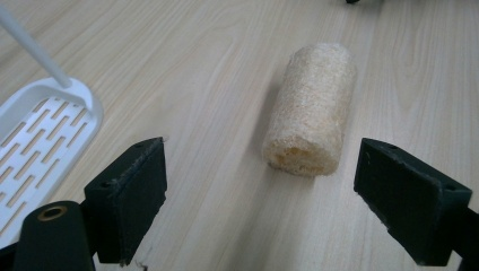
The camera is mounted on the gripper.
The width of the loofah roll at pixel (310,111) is 4.4cm.
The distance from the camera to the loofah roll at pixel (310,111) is 14.1cm.
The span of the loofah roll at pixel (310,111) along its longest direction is 8.9cm.
